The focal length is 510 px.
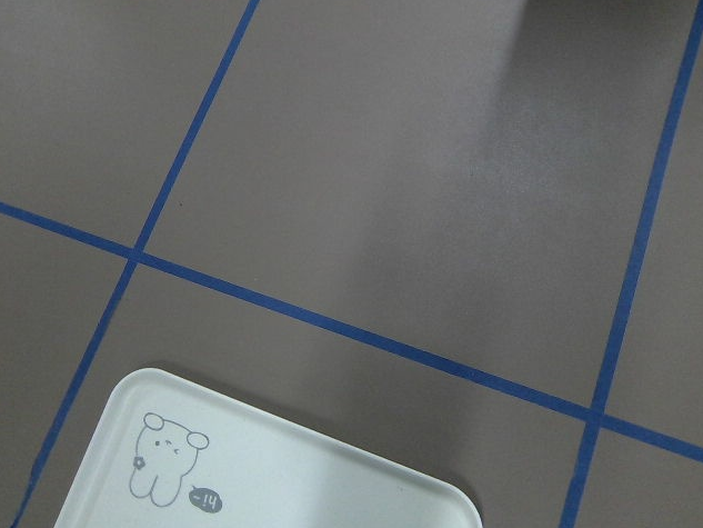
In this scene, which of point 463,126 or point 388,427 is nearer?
point 388,427

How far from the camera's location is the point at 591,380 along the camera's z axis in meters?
0.386

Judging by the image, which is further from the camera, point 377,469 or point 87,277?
point 87,277

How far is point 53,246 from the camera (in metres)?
0.473

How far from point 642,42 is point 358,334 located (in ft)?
1.157

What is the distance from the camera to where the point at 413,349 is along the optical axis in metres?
0.409

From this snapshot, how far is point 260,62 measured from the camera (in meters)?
0.490

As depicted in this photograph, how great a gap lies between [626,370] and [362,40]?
1.191 feet

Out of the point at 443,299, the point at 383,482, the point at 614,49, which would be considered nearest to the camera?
the point at 383,482

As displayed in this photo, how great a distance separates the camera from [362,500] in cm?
38.5

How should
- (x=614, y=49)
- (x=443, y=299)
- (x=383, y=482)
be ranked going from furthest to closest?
(x=614, y=49) → (x=443, y=299) → (x=383, y=482)

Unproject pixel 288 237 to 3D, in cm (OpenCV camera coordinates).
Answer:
(-5.5, -2.3, 44.5)

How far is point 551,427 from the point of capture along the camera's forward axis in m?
0.382

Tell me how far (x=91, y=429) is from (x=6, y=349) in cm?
11.3

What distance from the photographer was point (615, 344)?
0.390 metres

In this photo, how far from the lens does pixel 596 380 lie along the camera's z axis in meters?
0.385

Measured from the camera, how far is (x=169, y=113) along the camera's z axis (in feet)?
1.606

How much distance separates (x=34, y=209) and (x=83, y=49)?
6.83 inches

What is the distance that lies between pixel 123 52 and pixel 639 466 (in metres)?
0.582

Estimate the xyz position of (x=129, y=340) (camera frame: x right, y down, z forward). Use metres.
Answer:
(-0.191, 0.066, 0.442)

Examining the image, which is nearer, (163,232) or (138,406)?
(138,406)

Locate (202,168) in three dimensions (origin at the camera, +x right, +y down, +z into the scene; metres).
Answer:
(-0.137, -0.088, 0.471)

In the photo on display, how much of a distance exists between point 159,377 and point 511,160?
34.6 cm
